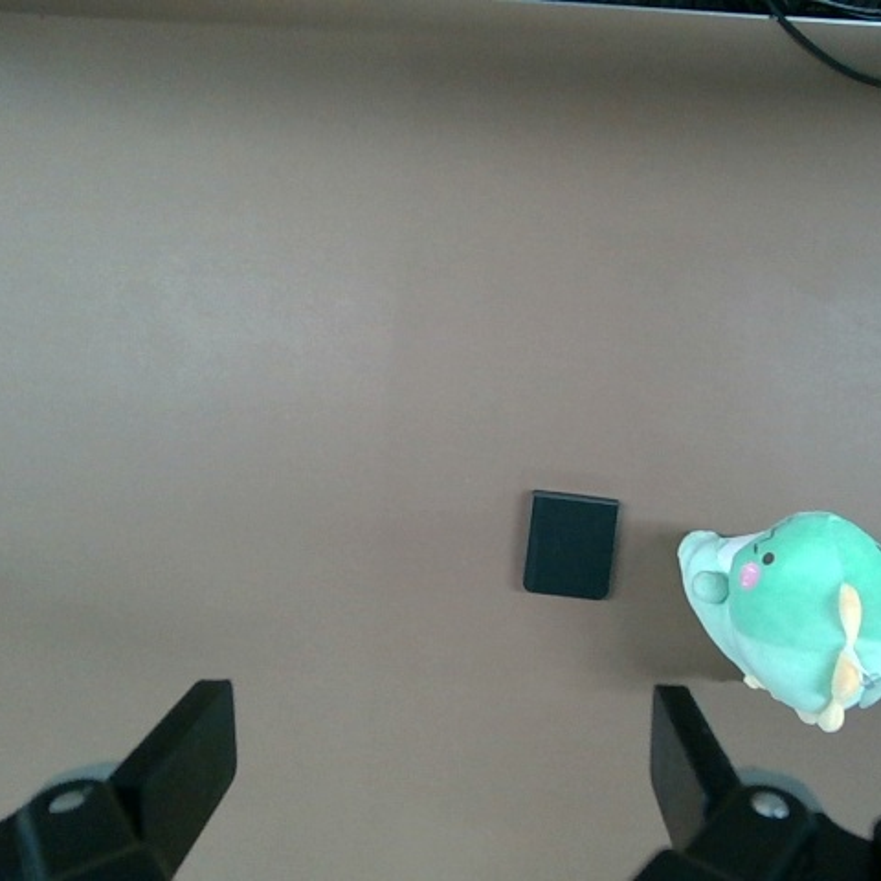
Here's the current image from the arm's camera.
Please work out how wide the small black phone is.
7.5 centimeters
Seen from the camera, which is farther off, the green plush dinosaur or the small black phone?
the small black phone
